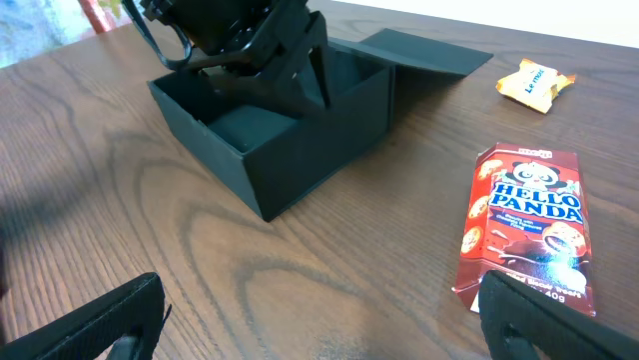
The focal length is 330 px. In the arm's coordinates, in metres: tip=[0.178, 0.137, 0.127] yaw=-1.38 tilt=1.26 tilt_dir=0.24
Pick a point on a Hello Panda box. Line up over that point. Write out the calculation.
Hello Panda box: pixel (526, 239)
Where the gripper would land: below the picture
Offset right in the picture ~ 0.123 m
Offset up in the picture ~ 0.081 m
Picture right, in the arm's axes = (cos(yaw), sin(yaw)) = (cos(-1.38), sin(-1.38)) = (0.190, -0.982)
Picture up, in the arm's axes = (-sin(yaw), cos(yaw)) = (0.982, 0.190)
Move = offset right * picture right + offset up * picture up = 0.123 * (0.190, -0.982) + 0.081 * (0.982, 0.190) = (0.103, -0.105) m
Target = tip + move = (0.178, 0.137) + (0.103, -0.105) = (0.281, 0.032) m
Length of the move = sqrt(0.103**2 + (-0.105)**2) = 0.147 m
Lined up before moving (within 0.02 m)? 0.147 >= 0.02, so no
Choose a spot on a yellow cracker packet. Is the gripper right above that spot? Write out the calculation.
Yellow cracker packet: pixel (533, 85)
Where the gripper would land: below the picture
Offset right in the picture ~ 0.231 m
Offset up in the picture ~ 0.298 m
Picture right, in the arm's axes = (cos(yaw), sin(yaw)) = (cos(-1.38), sin(-1.38)) = (0.190, -0.982)
Picture up, in the arm's axes = (-sin(yaw), cos(yaw)) = (0.982, 0.190)
Move = offset right * picture right + offset up * picture up = 0.231 * (0.190, -0.982) + 0.298 * (0.982, 0.190) = (0.337, -0.170) m
Target = tip + move = (0.178, 0.137) + (0.337, -0.170) = (0.515, -0.033) m
Length of the move = sqrt(0.337**2 + (-0.170)**2) = 0.377 m
Lined up (within 0.02 m)? 0.377 >= 0.02, so no
